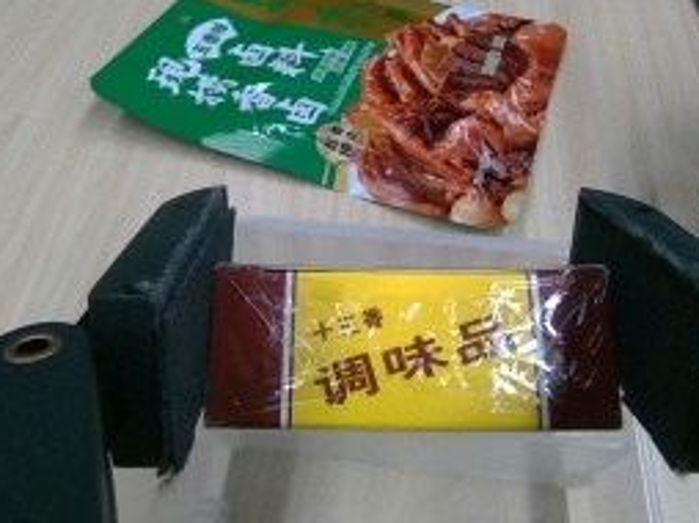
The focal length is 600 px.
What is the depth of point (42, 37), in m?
0.370
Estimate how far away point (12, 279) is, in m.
0.269
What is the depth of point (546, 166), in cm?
30.5
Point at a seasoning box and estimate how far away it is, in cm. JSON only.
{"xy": [411, 350], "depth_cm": 8.5}
